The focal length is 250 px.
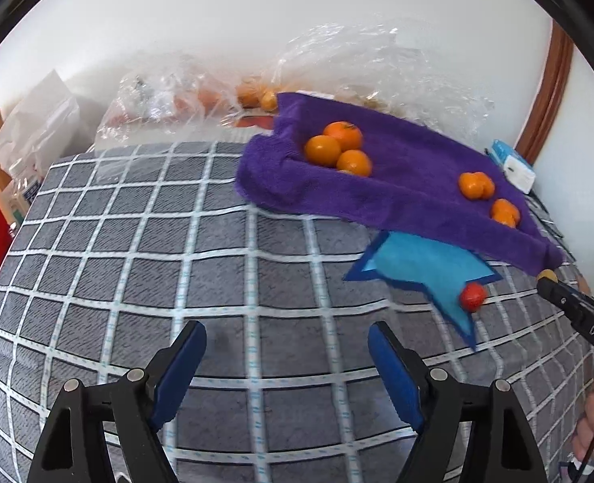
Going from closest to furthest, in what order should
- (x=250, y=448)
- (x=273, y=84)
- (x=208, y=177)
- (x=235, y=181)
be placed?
(x=250, y=448) < (x=235, y=181) < (x=208, y=177) < (x=273, y=84)

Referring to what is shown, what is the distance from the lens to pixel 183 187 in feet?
0.623

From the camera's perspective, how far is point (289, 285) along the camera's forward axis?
5.70 inches

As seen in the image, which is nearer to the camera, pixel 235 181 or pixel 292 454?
pixel 292 454

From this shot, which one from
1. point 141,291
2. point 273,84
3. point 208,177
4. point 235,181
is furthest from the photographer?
point 273,84

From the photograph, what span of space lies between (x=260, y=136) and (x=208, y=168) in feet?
0.208

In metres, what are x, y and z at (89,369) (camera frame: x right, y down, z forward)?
(-0.112, 0.067, 0.084)

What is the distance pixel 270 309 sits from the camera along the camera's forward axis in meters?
0.131

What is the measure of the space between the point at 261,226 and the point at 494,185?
360 millimetres

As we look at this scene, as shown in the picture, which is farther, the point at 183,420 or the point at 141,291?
the point at 141,291

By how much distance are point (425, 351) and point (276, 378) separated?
3.57 inches

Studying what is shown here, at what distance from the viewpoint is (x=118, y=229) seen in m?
0.152

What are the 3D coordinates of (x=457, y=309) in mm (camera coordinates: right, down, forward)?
(120, 48, 151)

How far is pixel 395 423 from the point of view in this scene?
9.4 centimetres

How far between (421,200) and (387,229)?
0.121 ft

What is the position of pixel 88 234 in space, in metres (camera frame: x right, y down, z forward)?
(-0.164, -0.009, 0.144)

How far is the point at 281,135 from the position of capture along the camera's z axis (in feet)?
0.676

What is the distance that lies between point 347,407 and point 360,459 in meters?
0.029

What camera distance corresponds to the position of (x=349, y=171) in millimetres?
202

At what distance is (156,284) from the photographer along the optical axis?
5.15 inches

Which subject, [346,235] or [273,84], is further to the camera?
[273,84]

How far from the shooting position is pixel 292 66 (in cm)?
32.2

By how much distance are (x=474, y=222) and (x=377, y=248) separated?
0.332 ft
